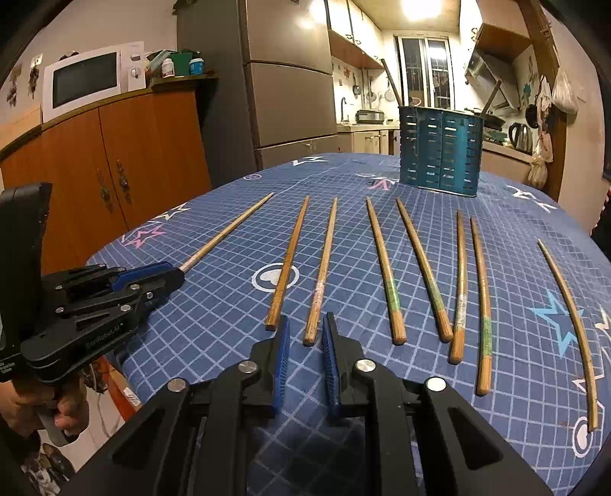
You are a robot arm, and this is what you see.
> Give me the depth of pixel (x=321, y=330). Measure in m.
0.131 m
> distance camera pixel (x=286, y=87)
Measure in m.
0.755 m
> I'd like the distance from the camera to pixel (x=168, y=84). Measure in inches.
22.6 in
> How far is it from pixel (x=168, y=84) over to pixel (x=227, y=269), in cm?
87.7 cm
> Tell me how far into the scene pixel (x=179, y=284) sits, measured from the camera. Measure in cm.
17.6 cm
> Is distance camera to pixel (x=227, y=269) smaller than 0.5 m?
yes
